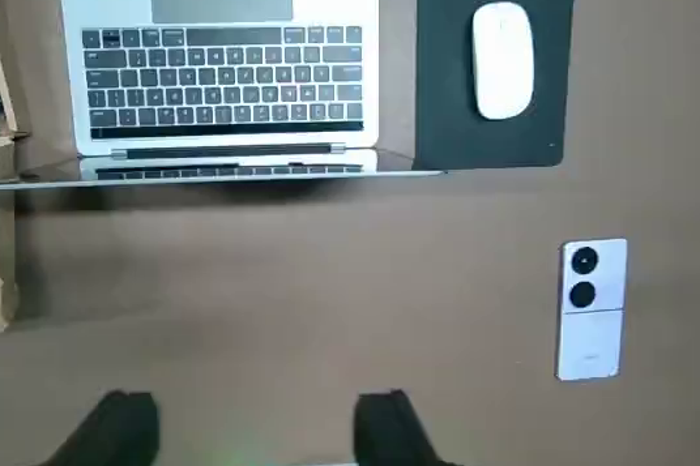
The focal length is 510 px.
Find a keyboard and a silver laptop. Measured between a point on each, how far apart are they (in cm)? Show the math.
Keyboard: pixel (261, 78), depth ~ 50.2 cm
Silver laptop: pixel (223, 45), depth ~ 49.4 cm
Offset across the image ~ 4.8 cm
Depth offset = 50.2 - 49.4 = 0.8 cm
Total distance = sqrt(offset across the image**2 + depth offset**2) = sqrt(4.8**2 + 0.8**2) = 4.9 cm
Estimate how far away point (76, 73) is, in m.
0.491
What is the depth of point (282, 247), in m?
0.542
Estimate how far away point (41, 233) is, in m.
0.522
